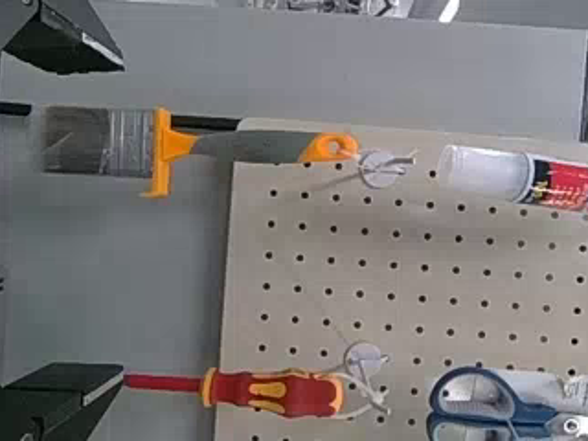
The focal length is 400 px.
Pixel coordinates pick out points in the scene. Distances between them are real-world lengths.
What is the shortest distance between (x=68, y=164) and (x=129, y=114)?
0.183 ft

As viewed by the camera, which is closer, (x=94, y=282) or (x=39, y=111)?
(x=39, y=111)

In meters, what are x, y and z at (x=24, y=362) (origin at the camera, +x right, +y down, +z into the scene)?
(-0.277, 0.147, 0.423)

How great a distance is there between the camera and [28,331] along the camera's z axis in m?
0.42

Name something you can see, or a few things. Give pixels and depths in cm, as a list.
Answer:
- scraper (182, 140): 28.9 cm

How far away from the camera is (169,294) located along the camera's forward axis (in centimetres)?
41.1

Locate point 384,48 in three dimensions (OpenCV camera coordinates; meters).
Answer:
(0.089, -0.169, 0.387)

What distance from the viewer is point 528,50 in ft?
1.24

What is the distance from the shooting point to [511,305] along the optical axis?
1.176 feet

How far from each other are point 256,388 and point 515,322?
246 mm

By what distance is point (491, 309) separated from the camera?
359 mm

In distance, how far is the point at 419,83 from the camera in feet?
1.26

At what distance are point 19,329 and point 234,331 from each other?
0.23 metres

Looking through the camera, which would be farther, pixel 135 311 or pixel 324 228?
pixel 135 311

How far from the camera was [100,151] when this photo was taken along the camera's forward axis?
29.0cm

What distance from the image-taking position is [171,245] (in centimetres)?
40.8

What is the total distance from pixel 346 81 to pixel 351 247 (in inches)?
6.40

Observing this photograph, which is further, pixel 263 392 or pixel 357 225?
pixel 357 225
